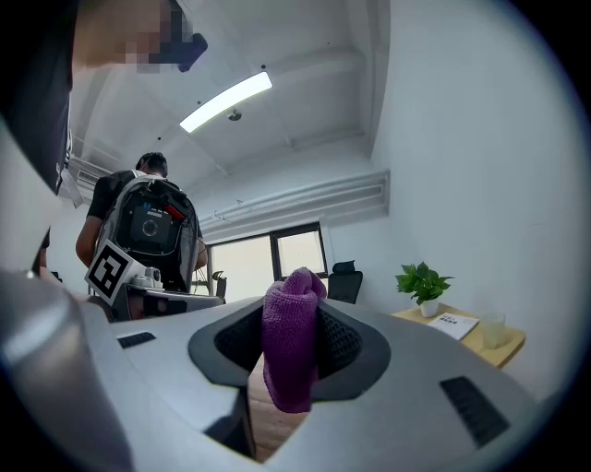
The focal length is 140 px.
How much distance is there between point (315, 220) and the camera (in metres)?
2.24

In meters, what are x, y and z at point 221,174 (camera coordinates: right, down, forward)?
(-1.556, -1.214, 2.701)

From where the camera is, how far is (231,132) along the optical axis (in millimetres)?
1952

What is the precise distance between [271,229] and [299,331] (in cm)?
238.0

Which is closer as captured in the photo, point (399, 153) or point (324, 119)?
point (399, 153)

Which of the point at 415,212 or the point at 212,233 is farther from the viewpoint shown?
the point at 212,233

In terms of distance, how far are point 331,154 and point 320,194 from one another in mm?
874

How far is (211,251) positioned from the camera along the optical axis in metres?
2.95

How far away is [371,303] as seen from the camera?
165.0cm

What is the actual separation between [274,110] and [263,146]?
30.07 inches

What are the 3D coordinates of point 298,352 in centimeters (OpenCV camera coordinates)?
(0.4, 8.1, 7.5)

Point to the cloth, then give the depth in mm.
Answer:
(292,347), 75 mm

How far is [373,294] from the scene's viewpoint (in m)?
1.67

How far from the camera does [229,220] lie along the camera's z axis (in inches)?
94.02

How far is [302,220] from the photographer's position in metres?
2.24

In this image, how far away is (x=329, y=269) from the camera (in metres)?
1.93

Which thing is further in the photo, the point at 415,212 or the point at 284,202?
the point at 284,202

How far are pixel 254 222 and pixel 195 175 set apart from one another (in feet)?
6.18
